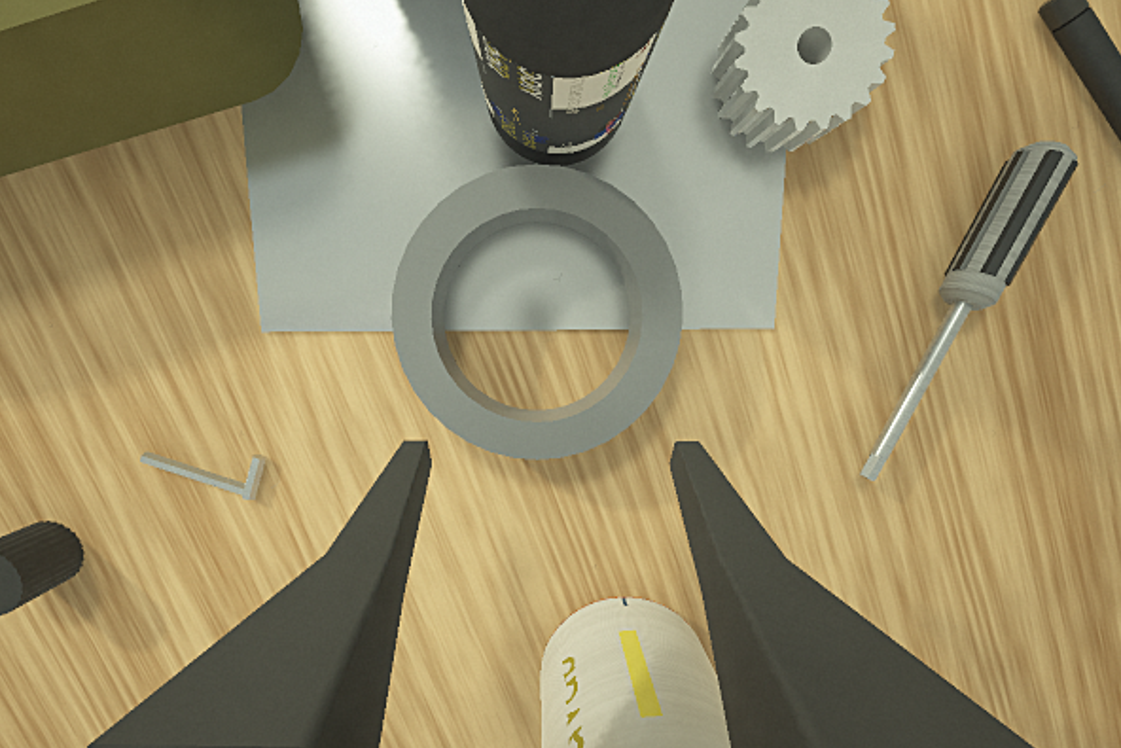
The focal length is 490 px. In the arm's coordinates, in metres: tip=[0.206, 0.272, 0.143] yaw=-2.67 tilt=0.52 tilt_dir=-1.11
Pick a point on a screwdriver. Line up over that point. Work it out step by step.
Screwdriver: at (985, 266)
Going straight down, the gripper lands at: (545, 406)
Error right in the image ≈ 0.161 m
Error up in the image ≈ 0.055 m
Image right, in the arm's axes = (cos(yaw), sin(yaw)) = (cos(-2.67), sin(-2.67)) = (-0.891, -0.454)
Image up, in the arm's axes = (-sin(yaw), cos(yaw)) = (0.454, -0.891)
Move = error right * image right + error up * image up = 0.161 * (-0.891, -0.454) + 0.055 * (0.454, -0.891) = (-0.118, -0.122) m
Goal = tip + move = (0.206, 0.272) + (-0.118, -0.122) = (0.088, 0.150) m
Length of the move = sqrt((-0.118)^2 + (-0.122)^2) = 0.170 m
Lined up to begin with (within 0.02 m)? 0.170 >= 0.02, so no
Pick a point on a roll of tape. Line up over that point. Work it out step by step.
Roll of tape: at (580, 214)
Going straight down, the gripper lands at: (545, 406)
Error right in the image ≈ 0.011 m
Error up in the image ≈ 0.072 m
Image right, in the arm's axes = (cos(yaw), sin(yaw)) = (cos(-2.67), sin(-2.67)) = (-0.891, -0.454)
Image up, in the arm's axes = (-sin(yaw), cos(yaw)) = (0.454, -0.891)
Move = error right * image right + error up * image up = 0.011 * (-0.891, -0.454) + 0.072 * (0.454, -0.891) = (0.023, -0.069) m
Goal = tip + move = (0.206, 0.272) + (0.023, -0.069) = (0.229, 0.203) m
Length of the move = sqrt(0.023^2 + (-0.069)^2) = 0.073 m
Lined up to begin with (within 0.02 m)? 0.073 >= 0.02, so no
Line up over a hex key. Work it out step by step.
Hex key: at (213, 478)
Going straight down, the gripper lands at: (545, 406)
Error right in the image ≈ -0.142 m
Error up in the image ≈ -0.030 m
Image right, in the arm's axes = (cos(yaw), sin(yaw)) = (cos(-2.67), sin(-2.67)) = (-0.891, -0.454)
Image up, in the arm's axes = (-sin(yaw), cos(yaw)) = (0.454, -0.891)
Move = error right * image right + error up * image up = -0.142 * (-0.891, -0.454) + (-0.030) * (0.454, -0.891) = (0.113, 0.091) m
Goal = tip + move = (0.206, 0.272) + (0.113, 0.091) = (0.319, 0.363) m
Length of the move = sqrt(0.113^2 + 0.091^2) = 0.145 m
Lined up to begin with (within 0.02 m)? 0.145 >= 0.02, so no
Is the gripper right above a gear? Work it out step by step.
Gear: at (824, 35)
Going straight down, the gripper lands at: (545, 406)
Error right in the image ≈ 0.092 m
Error up in the image ≈ 0.130 m
Image right, in the arm's axes = (cos(yaw), sin(yaw)) = (cos(-2.67), sin(-2.67)) = (-0.891, -0.454)
Image up, in the arm's axes = (-sin(yaw), cos(yaw)) = (0.454, -0.891)
Move = error right * image right + error up * image up = 0.092 * (-0.891, -0.454) + 0.130 * (0.454, -0.891) = (-0.023, -0.158) m
Goal = tip + move = (0.206, 0.272) + (-0.023, -0.158) = (0.183, 0.114) m
Length of the move = sqrt((-0.023)^2 + (-0.158)^2) = 0.160 m
Lined up (within 0.02 m)? 0.160 >= 0.02, so no
